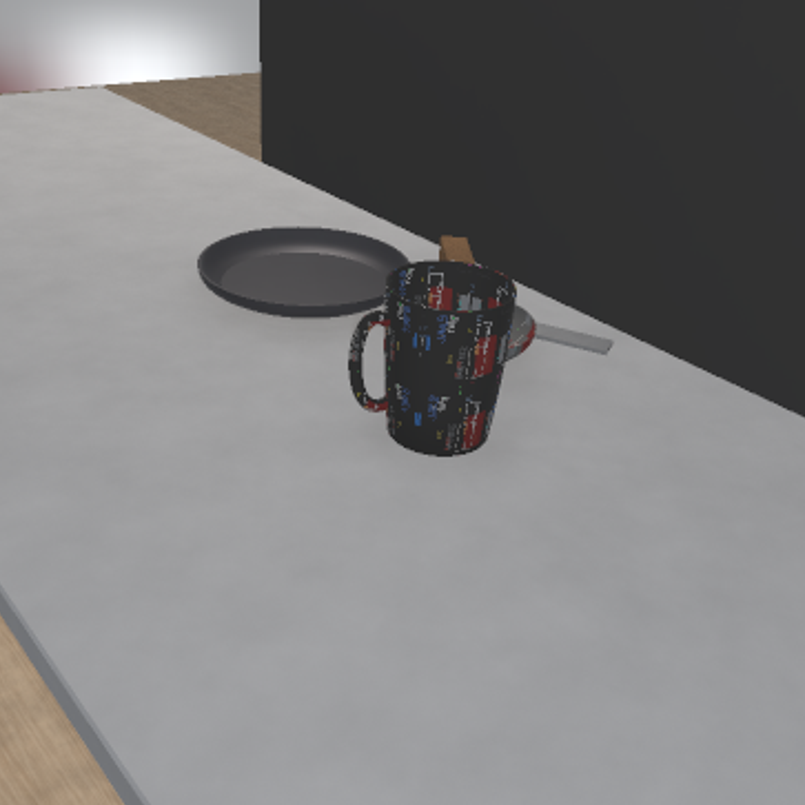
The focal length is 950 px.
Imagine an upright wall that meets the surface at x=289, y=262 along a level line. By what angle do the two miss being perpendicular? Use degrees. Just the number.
1
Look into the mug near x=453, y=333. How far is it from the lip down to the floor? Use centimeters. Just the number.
12
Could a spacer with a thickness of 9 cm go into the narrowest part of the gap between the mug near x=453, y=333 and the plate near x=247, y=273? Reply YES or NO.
YES
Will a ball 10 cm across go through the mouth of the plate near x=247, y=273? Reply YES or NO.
YES
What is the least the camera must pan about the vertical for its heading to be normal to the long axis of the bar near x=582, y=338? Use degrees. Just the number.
24
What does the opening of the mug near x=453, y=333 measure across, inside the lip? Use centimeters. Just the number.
9
